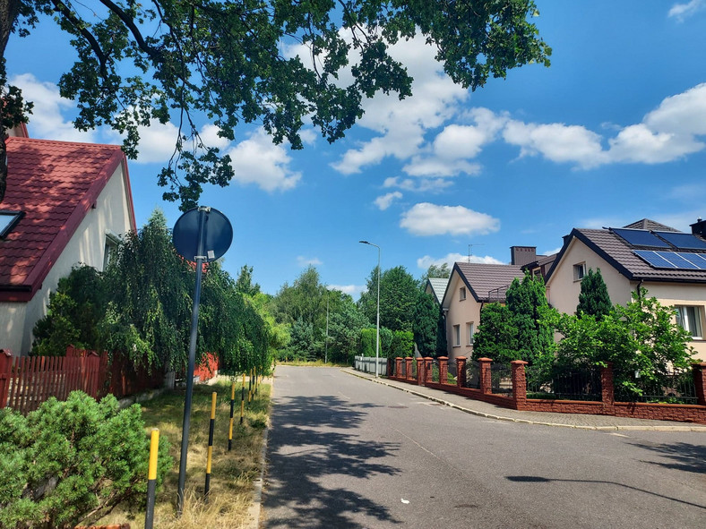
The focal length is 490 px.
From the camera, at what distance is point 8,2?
577cm

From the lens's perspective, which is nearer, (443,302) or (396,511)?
(396,511)

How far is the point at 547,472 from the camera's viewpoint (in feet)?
23.8

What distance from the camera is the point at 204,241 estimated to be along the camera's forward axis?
5473 mm

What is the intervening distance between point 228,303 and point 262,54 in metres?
7.09

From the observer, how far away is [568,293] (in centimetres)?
2438

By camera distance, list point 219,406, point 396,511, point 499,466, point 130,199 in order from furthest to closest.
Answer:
point 130,199 → point 219,406 → point 499,466 → point 396,511

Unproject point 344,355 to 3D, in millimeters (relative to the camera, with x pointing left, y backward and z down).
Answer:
(1033, -59312, 11092)

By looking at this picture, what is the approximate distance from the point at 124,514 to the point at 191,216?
10.2ft

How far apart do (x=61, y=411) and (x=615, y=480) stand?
22.8ft

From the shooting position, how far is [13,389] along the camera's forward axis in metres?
7.25

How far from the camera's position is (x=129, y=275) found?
11.7m

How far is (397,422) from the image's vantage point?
12.5 m

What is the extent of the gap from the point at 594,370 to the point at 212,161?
1240 centimetres

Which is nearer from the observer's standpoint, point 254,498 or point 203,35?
point 254,498

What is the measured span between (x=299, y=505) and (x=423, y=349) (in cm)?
3112

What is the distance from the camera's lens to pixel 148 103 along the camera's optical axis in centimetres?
1061

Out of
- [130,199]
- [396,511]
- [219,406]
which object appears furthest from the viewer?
[130,199]

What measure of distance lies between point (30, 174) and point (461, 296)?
26.0m

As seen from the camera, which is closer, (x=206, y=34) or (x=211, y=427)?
(x=211, y=427)

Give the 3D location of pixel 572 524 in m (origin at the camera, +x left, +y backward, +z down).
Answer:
(-2.25, -5.01, 2.66)

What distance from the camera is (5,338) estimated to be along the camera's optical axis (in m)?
9.97

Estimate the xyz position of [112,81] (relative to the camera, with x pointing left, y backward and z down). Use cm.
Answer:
(488, -992, -373)
